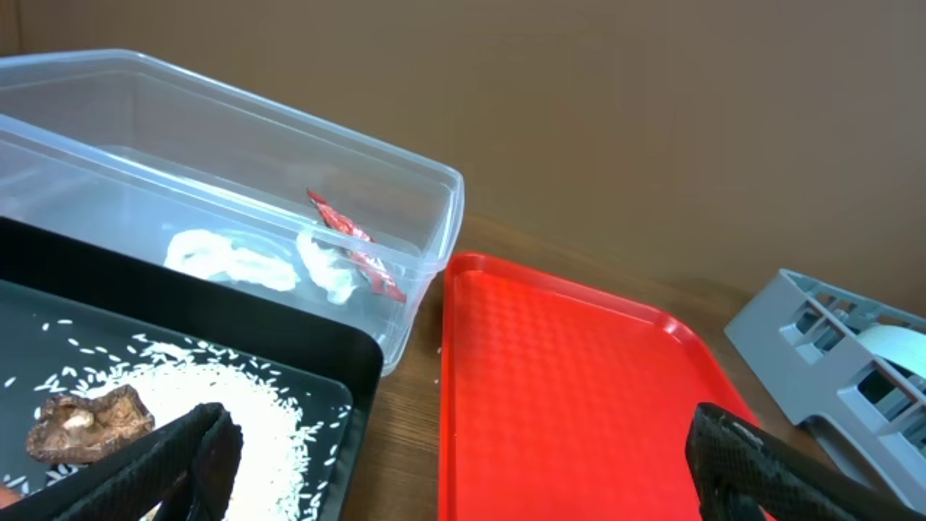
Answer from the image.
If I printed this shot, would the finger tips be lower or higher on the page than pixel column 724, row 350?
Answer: lower
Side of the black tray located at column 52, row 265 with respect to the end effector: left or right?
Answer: left
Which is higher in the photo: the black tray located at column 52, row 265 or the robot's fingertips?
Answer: the black tray located at column 52, row 265
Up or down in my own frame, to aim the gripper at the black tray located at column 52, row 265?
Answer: down
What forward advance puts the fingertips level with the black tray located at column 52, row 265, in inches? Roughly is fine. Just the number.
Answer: 7
